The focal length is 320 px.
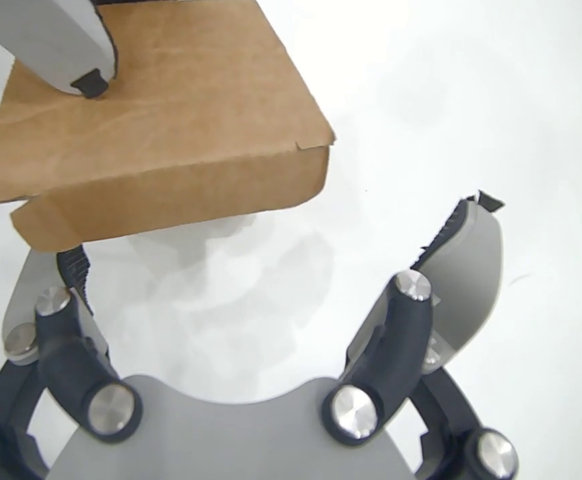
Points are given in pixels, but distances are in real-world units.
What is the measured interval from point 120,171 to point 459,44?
27.6 cm

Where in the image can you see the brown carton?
(155,115)

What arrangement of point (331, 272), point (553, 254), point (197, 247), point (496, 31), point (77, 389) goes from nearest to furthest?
point (77, 389), point (197, 247), point (331, 272), point (496, 31), point (553, 254)

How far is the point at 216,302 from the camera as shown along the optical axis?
0.196 m

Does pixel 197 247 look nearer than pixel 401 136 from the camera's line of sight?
Yes

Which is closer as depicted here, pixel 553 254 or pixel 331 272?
pixel 331 272

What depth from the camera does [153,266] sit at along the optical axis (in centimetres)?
18.3

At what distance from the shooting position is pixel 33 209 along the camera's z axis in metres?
0.067

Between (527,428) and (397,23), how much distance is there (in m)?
0.323

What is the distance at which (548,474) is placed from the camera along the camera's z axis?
292 millimetres

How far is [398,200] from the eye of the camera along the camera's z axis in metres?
0.231

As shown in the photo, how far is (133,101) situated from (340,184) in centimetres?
15.7

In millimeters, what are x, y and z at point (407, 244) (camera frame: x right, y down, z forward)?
(77, 3, 235)

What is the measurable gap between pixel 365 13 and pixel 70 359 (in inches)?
10.19

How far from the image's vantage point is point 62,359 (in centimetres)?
6.4

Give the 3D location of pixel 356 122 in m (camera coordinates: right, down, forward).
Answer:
(0.043, -0.079, 0.218)

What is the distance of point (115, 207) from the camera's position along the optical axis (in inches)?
2.96

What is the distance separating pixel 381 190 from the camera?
22.7 cm
